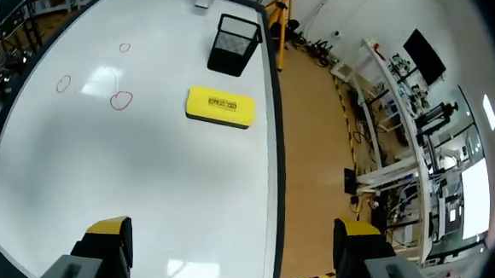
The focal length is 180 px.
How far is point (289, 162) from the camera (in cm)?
127.2
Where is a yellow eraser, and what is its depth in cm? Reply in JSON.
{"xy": [208, 105], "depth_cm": 26.8}
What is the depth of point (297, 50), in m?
2.004
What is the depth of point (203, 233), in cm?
21.8
